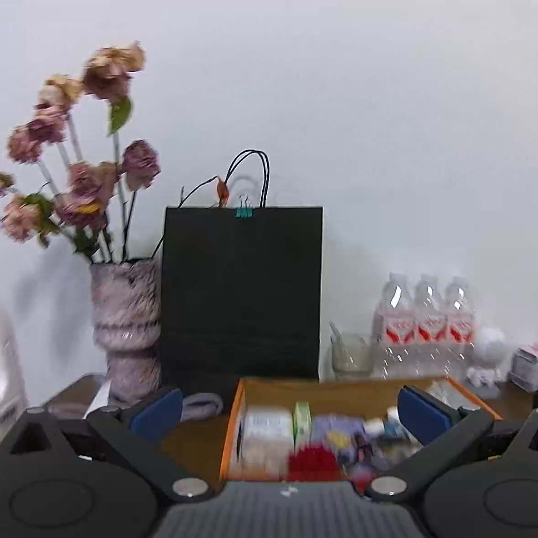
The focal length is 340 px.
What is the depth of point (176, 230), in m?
0.492
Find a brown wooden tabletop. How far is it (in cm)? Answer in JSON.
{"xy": [197, 436], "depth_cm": 44.0}
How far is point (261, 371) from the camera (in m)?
0.518
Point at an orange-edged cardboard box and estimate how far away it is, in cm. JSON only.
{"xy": [232, 427], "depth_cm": 35.0}
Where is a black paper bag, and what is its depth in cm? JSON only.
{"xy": [242, 291], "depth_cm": 50.5}
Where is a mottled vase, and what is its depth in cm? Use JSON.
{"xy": [127, 318], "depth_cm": 50.8}
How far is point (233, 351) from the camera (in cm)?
51.5
